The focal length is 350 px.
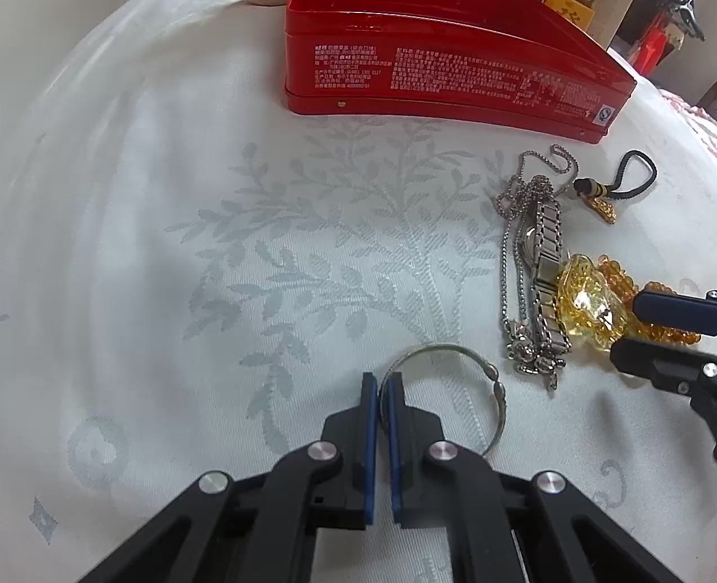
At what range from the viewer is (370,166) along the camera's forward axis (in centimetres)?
17.3

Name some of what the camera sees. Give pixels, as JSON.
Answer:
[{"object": "thin bangle", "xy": [469, 375]}]

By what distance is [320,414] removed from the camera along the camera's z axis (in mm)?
117

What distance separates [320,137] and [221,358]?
0.129m

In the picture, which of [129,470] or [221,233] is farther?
[221,233]

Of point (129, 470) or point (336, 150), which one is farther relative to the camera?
point (336, 150)

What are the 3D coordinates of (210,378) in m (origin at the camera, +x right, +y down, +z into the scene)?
(-0.056, 0.032, 0.119)

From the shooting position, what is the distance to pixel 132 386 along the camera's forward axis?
0.115 m

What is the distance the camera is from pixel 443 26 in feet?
0.467

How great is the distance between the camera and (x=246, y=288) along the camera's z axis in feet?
0.449

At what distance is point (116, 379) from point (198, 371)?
0.040 meters

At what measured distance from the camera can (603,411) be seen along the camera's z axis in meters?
0.121

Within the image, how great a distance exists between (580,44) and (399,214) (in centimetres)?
26.5

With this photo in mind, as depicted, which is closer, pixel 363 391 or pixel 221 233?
pixel 363 391

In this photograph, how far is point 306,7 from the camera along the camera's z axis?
0.279 meters

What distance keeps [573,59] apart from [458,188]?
0.412 ft

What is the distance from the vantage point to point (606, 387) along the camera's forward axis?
0.126 metres

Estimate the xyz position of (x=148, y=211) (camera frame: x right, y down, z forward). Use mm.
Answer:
(-108, -42, 152)
